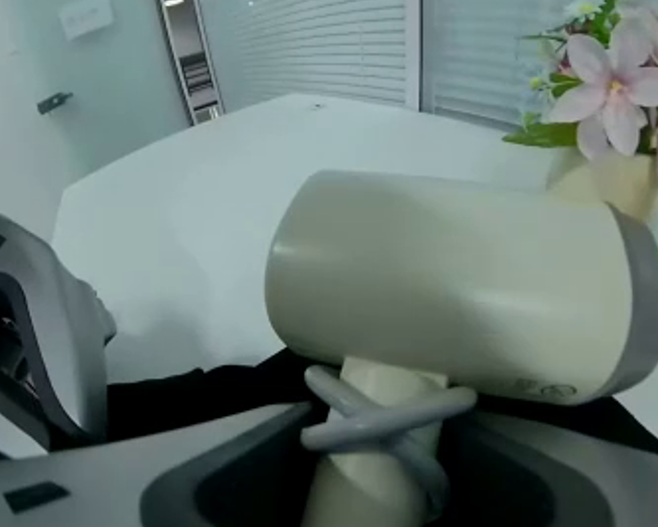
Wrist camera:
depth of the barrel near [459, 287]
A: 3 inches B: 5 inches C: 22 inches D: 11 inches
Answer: A
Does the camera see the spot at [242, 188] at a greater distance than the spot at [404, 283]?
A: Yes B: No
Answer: A
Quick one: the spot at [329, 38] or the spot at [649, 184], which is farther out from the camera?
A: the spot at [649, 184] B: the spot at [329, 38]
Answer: B
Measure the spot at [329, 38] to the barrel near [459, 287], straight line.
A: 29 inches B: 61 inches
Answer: A
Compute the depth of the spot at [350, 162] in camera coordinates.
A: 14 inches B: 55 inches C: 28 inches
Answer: A
